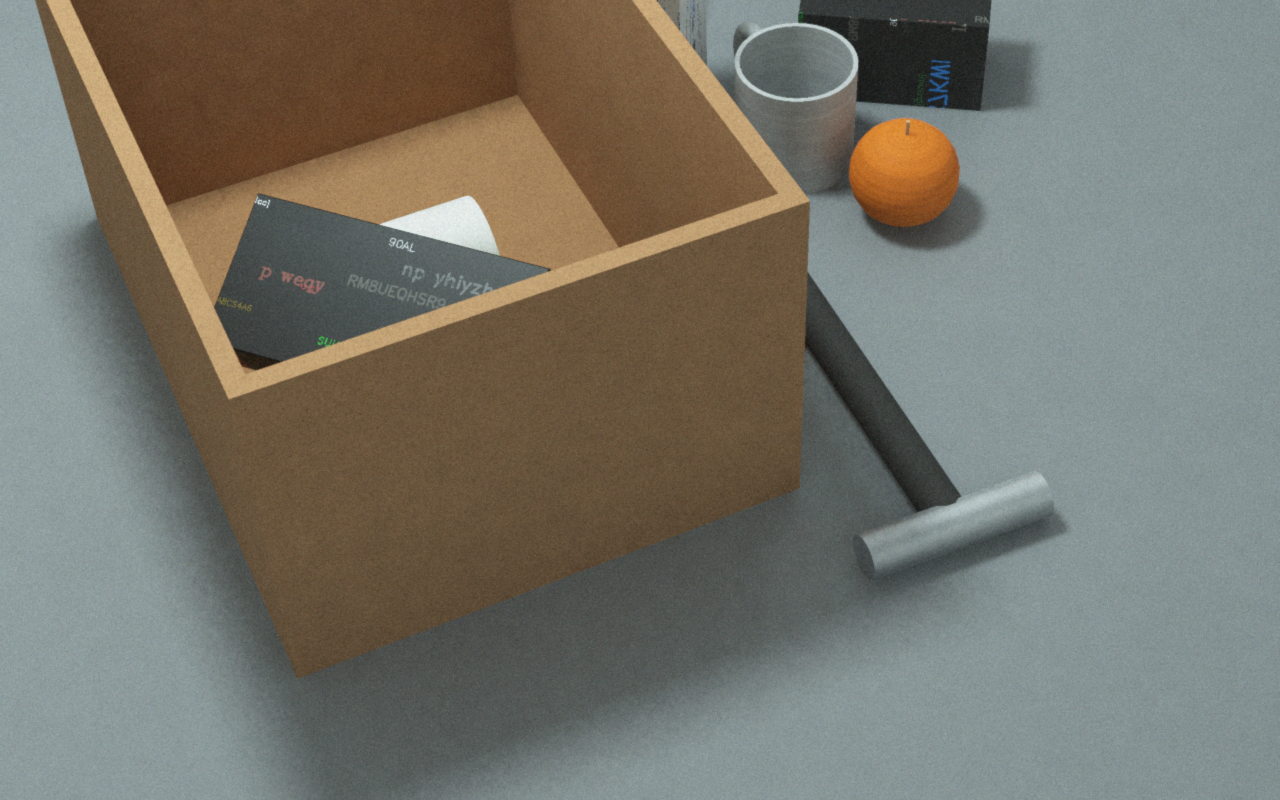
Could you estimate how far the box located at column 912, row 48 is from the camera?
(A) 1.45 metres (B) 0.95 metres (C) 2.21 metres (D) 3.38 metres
(A)

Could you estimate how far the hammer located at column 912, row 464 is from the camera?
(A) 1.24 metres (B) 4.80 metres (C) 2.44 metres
(A)

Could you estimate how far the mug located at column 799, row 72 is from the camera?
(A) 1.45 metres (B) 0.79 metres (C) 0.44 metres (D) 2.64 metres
(A)

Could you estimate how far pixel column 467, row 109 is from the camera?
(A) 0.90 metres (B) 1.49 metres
(B)

